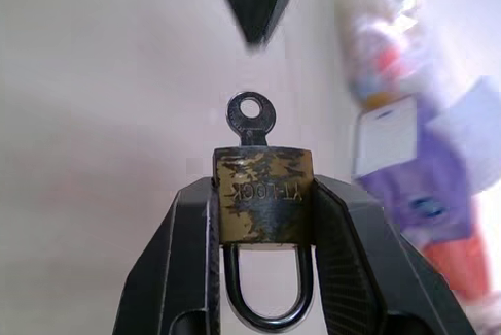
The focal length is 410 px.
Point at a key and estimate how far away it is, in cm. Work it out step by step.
Pixel: (248, 118)
Edge pixels: (226, 118), (275, 118)
Size in pixels = 275 − 226 = 49 px
True size ≈ 1.2 cm
Distance from the camera = focal length × true size / size in pixels = 410 × 1.2 / 49 = 10.0 cm
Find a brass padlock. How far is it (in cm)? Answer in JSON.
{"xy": [265, 195], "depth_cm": 9.0}
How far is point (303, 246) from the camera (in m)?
0.091
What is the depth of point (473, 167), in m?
0.352
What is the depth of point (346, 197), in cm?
8.0
